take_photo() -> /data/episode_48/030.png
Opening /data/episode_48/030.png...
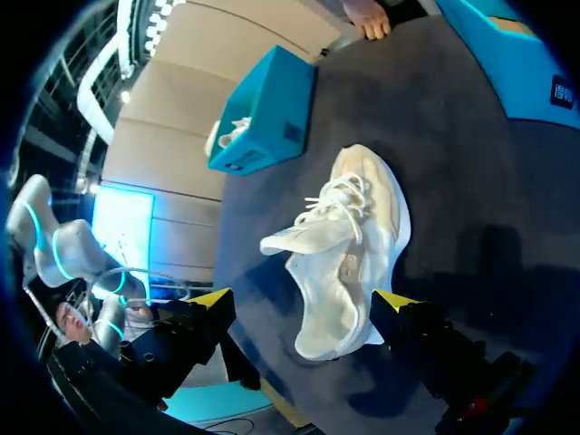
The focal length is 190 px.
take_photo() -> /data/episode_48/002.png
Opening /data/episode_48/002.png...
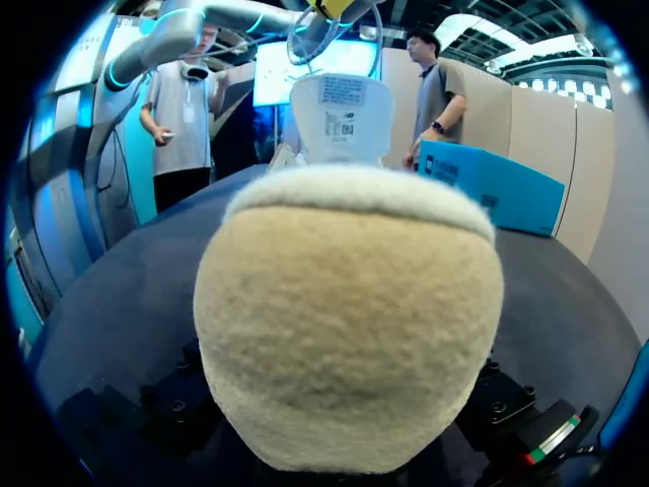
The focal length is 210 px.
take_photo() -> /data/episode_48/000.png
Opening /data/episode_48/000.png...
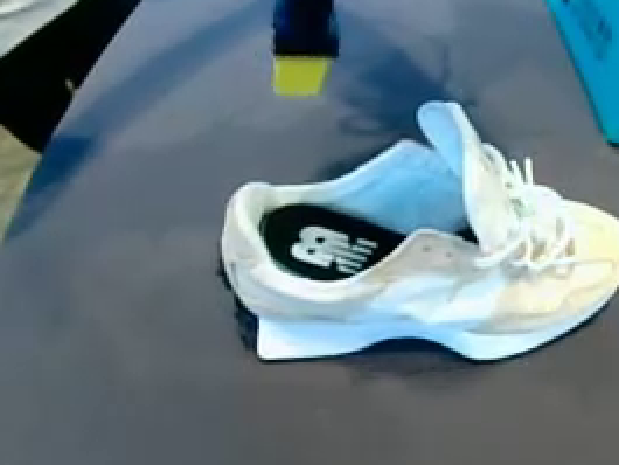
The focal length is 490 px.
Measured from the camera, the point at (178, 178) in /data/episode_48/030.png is 154.1 centimetres away.
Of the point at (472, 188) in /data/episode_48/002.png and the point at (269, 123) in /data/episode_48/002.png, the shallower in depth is the point at (472, 188) in /data/episode_48/002.png.
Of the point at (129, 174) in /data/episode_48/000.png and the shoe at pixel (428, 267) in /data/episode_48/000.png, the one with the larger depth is the point at (129, 174) in /data/episode_48/000.png.
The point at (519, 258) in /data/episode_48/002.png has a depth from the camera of 24.6 centimetres.
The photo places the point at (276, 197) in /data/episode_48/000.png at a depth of 31.3 centimetres.
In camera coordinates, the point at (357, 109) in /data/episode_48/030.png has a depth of 30.6 centimetres.
